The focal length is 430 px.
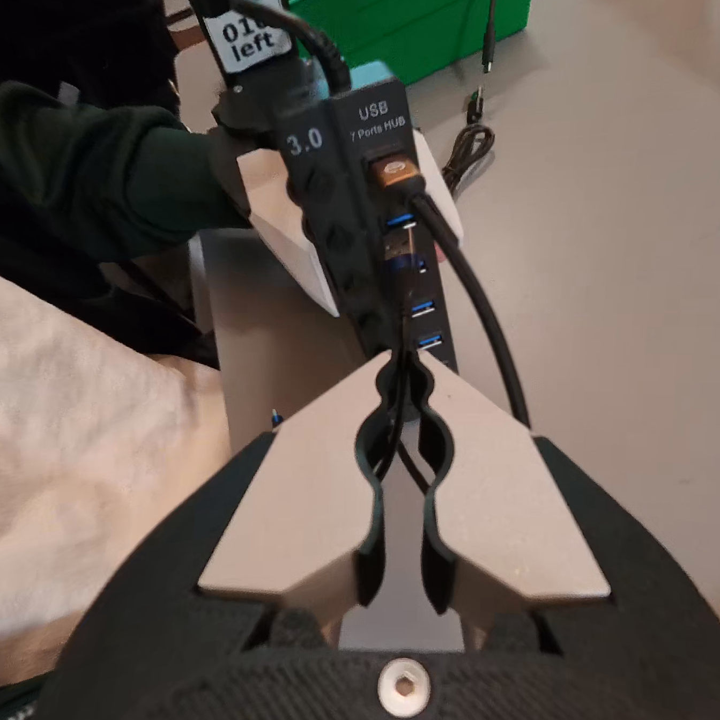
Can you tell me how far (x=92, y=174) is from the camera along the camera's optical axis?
35.6 cm

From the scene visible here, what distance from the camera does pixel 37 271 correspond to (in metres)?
0.311

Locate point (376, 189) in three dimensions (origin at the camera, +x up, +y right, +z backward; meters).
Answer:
(0.059, 0.008, -0.156)

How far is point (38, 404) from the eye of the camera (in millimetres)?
259

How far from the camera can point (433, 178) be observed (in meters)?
0.196

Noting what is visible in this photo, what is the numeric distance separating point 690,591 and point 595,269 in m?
0.271

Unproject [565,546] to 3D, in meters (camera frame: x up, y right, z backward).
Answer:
(-0.031, 0.034, -0.065)

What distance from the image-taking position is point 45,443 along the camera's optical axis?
25.3cm

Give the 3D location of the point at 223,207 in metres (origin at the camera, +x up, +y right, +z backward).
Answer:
(0.111, -0.097, -0.345)

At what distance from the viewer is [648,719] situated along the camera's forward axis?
4.1 cm

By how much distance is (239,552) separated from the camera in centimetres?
7.0

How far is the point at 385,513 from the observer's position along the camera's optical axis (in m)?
0.240

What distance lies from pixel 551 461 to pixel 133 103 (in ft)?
3.600

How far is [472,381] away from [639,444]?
0.330 feet

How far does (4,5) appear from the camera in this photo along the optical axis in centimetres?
78.7
